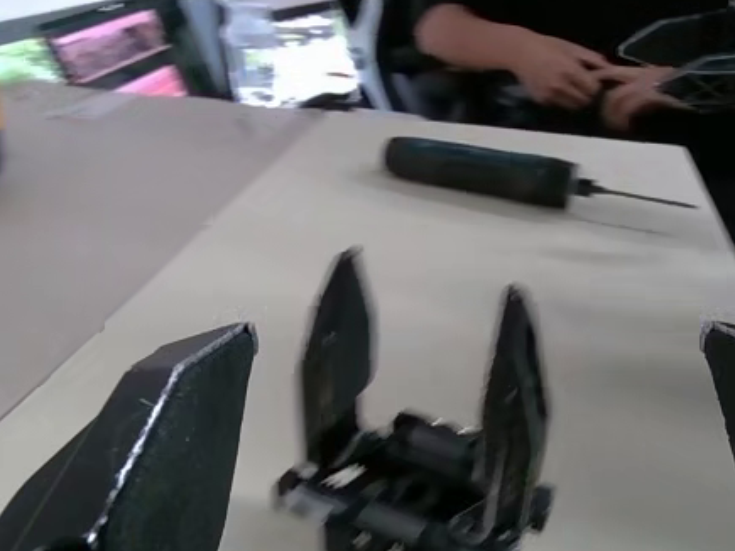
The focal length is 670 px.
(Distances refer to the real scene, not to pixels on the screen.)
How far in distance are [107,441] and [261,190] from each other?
51.1cm

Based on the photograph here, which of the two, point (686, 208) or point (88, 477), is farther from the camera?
point (686, 208)

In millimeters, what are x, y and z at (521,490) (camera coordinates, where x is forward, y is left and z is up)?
(181, -43, -60)

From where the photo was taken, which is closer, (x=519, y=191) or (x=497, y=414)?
(x=497, y=414)

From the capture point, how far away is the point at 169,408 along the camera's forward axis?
7.3 centimetres

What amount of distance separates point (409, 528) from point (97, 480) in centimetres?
14.2

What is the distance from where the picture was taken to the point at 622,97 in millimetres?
800

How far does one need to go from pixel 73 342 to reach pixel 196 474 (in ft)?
1.109

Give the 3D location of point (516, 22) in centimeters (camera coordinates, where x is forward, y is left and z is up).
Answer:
(91.5, -20.6, 34.8)

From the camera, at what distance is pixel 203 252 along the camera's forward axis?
0.473 meters

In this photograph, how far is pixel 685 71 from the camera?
368 mm

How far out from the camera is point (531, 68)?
0.858 m

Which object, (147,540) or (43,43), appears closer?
(147,540)

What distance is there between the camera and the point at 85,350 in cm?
37.6

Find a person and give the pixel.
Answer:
(632, 2)

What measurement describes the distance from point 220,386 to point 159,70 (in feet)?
3.462

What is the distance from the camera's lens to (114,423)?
7.1 centimetres

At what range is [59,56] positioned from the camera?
92.6 cm
